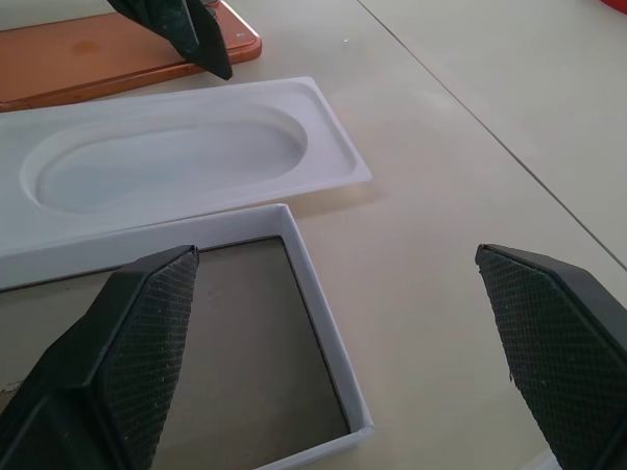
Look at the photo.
Give me the range from the camera to point 5,186. No need to be exact.
Answer:
19 centimeters
Please report the distance between the lens and point 594,221. No need to be exact.
Answer:
22 centimeters
Distance from point 594,221 to point 398,454? No need to be exact.
Answer:
17 centimeters
Depth to point 586,301, please. No need to be exact.
Answer:
7 centimeters
What's the camera's distance to point 302,436? No need to be exact.
Answer:
13 centimeters
What's the distance to point 398,454 from the camera position? No need to be exact.
Answer:
13 centimeters
camera distance: point 365,3 less than point 351,315? Return a boolean.
Answer:
False
